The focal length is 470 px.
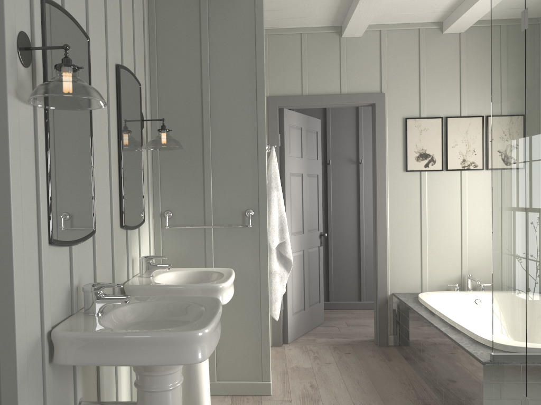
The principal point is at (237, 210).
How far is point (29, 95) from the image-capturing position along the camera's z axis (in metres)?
1.49

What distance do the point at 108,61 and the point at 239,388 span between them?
2.19m

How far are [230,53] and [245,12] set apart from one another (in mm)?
283

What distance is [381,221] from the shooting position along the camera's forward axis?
13.2 feet

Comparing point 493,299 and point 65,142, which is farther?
point 493,299

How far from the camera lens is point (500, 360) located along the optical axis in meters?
2.31

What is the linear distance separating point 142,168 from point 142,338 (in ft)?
4.79

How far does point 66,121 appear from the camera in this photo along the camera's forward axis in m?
1.72

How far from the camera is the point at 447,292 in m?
3.88

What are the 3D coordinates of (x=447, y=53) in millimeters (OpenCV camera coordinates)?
(1790, -1334, 3978)

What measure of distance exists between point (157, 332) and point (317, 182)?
3456mm

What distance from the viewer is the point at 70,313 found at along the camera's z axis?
5.78 ft

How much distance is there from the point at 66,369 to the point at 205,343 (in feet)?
1.86

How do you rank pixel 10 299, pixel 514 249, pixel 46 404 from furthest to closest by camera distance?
pixel 514 249, pixel 46 404, pixel 10 299

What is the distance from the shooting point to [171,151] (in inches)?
122

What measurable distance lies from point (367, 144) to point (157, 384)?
426 cm

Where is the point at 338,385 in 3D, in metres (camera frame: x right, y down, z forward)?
(0.70, 1.23, 3.25)

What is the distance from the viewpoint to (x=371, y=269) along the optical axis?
5365 millimetres

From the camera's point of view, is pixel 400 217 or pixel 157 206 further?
pixel 400 217

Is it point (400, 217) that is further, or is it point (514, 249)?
point (400, 217)

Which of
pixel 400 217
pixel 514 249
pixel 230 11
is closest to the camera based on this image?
pixel 514 249

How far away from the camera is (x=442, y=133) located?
3.98 meters

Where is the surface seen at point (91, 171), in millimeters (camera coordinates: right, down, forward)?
(-615, -161, 1964)
